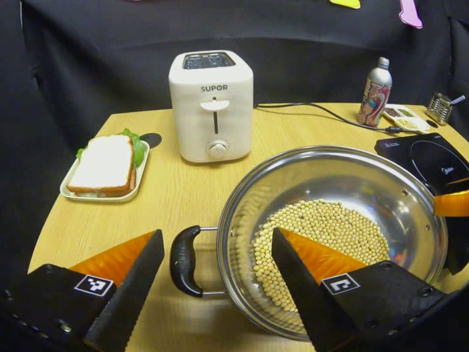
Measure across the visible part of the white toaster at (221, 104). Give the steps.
Actual size ~ 10.7 cm
Edge pixels: (173, 109), (252, 102)
Apparent size = sqrt((252 - 173)**2 + (109 - 102)**2) = 79 px
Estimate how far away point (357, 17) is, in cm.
47.1
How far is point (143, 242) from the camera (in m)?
0.118
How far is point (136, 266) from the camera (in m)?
0.090
